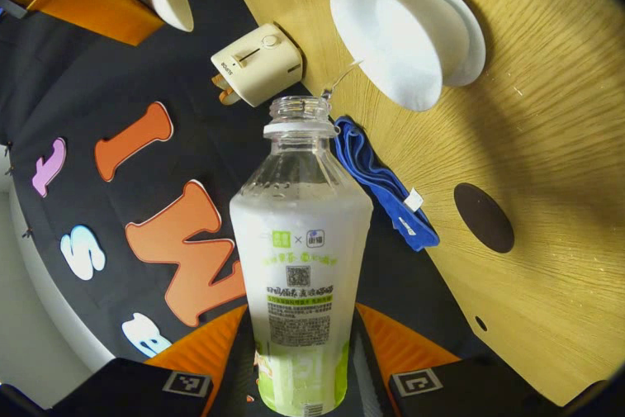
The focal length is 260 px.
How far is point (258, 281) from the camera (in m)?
0.095
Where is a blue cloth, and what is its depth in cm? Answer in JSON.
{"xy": [352, 148], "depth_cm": 43.7}
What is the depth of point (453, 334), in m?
0.508
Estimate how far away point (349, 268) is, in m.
0.096
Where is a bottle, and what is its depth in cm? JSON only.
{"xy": [301, 206], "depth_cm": 8.5}
